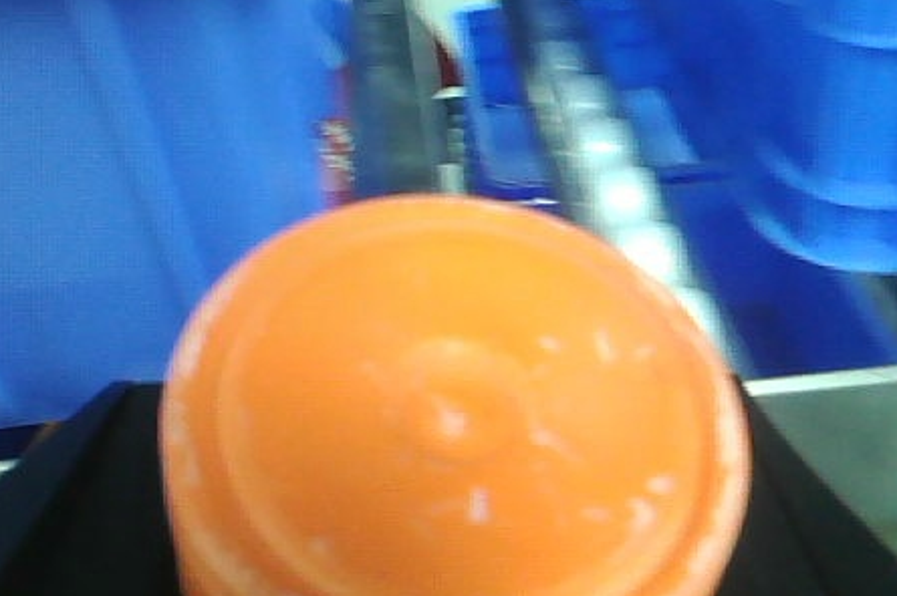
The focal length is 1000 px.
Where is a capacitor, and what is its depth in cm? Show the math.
Pixel: (452, 425)
Edge pixels: (160, 440), (746, 440)
Apparent size = 746 − 160 = 586 px
Actual size ≈ 4.8 cm
Depth = focal length × actual size / apparent size = 1000 × 4.8 / 586 = 8.2 cm
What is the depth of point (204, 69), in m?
0.229
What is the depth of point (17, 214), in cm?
25.2
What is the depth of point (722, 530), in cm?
7.6
